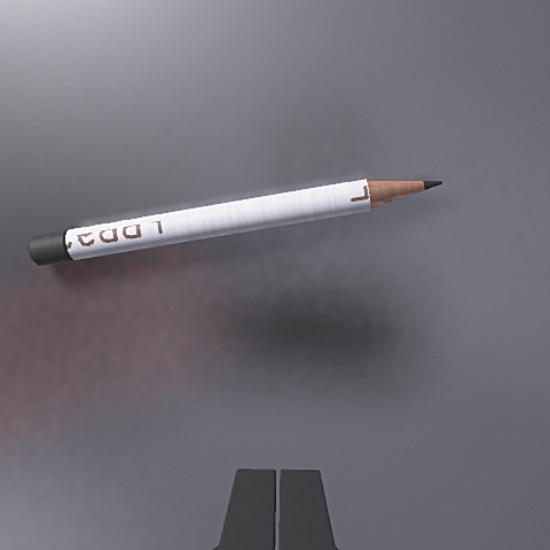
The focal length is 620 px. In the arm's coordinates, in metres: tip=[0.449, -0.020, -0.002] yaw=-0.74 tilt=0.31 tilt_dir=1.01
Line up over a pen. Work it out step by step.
Pen: at (220, 219)
Where the gripper would land: (290, 379)
Gap right in the image ~ -0.021 m
Gap up in the image ~ 0.053 m
Image right, in the arm's axes = (cos(yaw), sin(yaw)) = (cos(-0.74), sin(-0.74)) = (0.738, -0.674)
Image up, in the arm's axes = (-sin(yaw), cos(yaw)) = (0.674, 0.738)
Move = gap right * image right + gap up * image up = -0.021 * (0.738, -0.674) + 0.053 * (0.674, 0.738) = (0.020, 0.053) m
Goal = tip + move = (0.449, -0.020) + (0.020, 0.053) = (0.469, 0.033) m
Distance to move = sqrt(0.020**2 + 0.053**2) = 0.057 m
Lined up before moving (within 0.02 m)? 0.057 >= 0.02, so no
